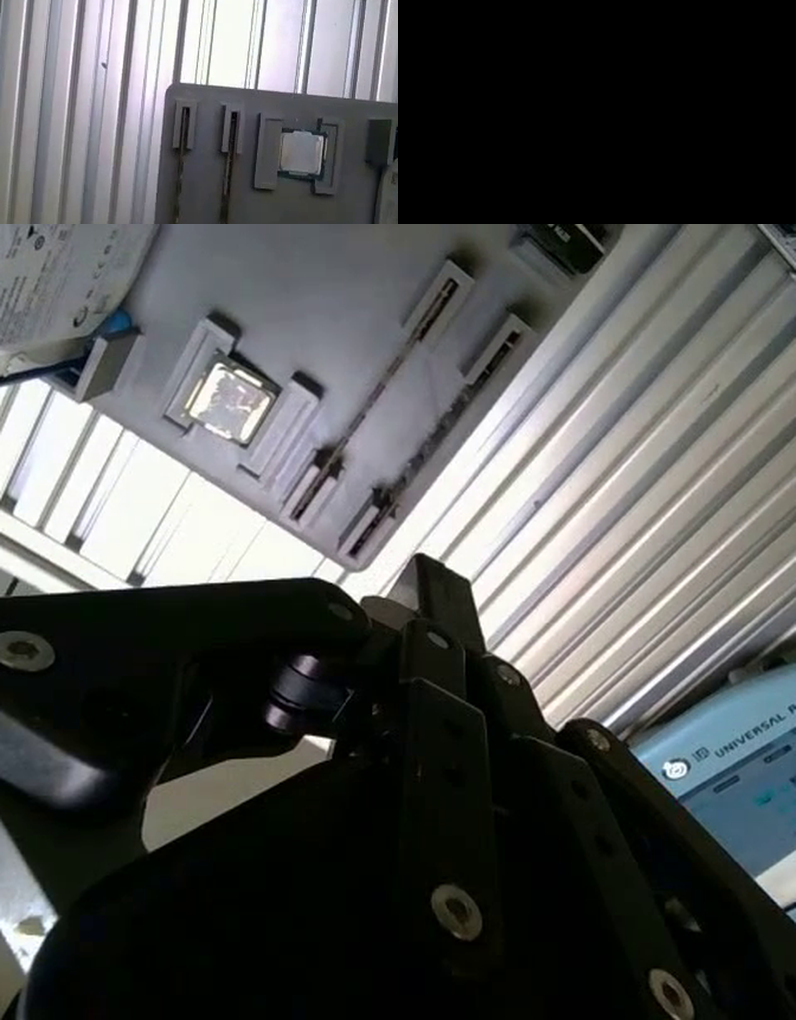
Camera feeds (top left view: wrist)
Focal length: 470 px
[request] Edge to edge, how wide is the processor chip @ [301, 151] (inches)?
[reply] Around 1.3 in.
